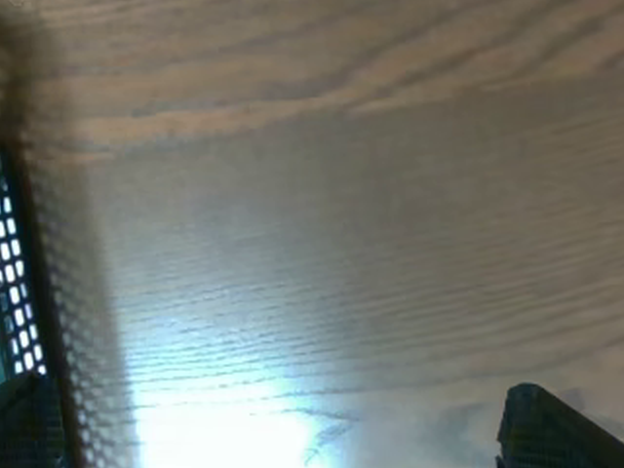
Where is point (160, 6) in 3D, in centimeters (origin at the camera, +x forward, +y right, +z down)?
(35.4, -8.7, -13.1)

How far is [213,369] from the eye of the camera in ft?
1.251

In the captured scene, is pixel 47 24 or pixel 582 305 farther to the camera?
pixel 582 305

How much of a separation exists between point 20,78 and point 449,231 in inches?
10.49

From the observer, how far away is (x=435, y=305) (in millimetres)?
377

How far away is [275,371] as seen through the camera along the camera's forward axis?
15.02 inches

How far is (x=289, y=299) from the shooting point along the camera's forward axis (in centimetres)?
37.6

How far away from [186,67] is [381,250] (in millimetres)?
155

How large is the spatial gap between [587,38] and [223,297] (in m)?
0.256

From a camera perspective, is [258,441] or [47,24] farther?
[258,441]

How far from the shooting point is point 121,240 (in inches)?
14.60

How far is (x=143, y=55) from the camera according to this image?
0.357 m

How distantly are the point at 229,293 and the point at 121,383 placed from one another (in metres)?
0.086

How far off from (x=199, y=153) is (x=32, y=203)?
0.347 feet

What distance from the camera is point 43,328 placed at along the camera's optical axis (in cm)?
37.3

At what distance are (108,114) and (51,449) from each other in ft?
0.973

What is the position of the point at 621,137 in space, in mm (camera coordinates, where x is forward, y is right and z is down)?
(365, 175, -55)

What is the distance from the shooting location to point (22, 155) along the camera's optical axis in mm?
364

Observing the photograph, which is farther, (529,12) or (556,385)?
(556,385)

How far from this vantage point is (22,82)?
1.176ft

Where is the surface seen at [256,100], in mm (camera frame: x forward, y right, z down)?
(361, -32, -77)
